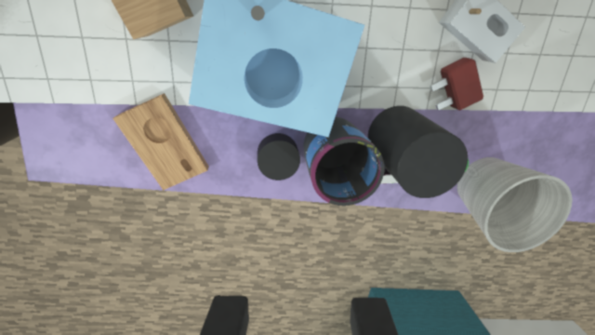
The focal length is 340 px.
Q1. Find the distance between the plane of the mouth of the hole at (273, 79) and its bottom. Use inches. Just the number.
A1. 1.1

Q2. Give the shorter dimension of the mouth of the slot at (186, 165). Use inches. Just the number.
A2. 0.3

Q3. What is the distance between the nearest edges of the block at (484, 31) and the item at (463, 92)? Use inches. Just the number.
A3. 0.3

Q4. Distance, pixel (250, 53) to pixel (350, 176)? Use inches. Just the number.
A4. 6.5

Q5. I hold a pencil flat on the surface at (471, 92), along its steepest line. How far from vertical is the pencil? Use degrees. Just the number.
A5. 90

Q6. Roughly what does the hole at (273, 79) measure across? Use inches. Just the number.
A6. 1.8

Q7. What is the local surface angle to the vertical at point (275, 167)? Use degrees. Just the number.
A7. 90

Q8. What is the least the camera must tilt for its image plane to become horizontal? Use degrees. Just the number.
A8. 25

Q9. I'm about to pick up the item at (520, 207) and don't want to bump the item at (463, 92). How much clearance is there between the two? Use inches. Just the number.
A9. 2.9

